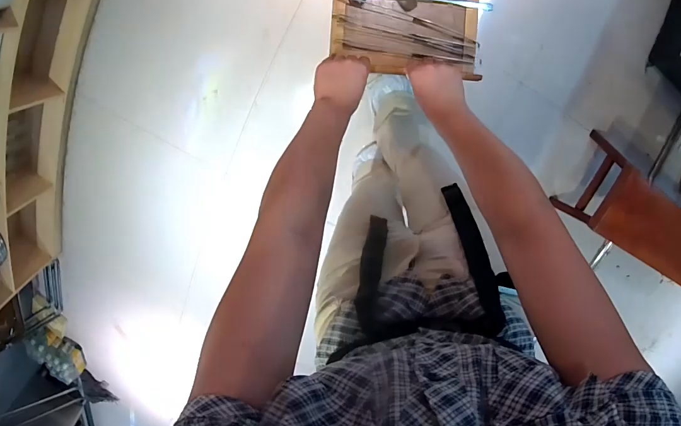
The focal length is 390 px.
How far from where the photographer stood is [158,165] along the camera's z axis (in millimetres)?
1434

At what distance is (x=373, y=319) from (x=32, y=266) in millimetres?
2196

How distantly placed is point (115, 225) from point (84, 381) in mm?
1458

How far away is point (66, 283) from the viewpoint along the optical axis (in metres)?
1.807

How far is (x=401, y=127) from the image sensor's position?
1016 millimetres

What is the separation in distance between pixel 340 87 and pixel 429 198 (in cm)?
29.7

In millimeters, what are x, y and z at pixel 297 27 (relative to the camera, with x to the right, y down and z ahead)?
(-155, -614, 1183)

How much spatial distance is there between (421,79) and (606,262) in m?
1.636

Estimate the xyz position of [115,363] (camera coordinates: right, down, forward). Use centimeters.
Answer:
(-148.9, 101.0, 208.7)

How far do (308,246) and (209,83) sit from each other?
114.1 cm

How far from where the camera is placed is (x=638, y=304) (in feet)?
5.526

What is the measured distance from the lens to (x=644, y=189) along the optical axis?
85.9cm

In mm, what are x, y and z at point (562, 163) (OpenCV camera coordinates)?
(854, -178, 1306)

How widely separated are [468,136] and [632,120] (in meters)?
1.331

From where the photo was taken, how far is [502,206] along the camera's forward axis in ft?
1.222

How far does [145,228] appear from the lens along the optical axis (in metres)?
1.606

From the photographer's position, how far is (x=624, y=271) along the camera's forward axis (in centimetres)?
158.0

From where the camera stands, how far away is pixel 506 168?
0.382m
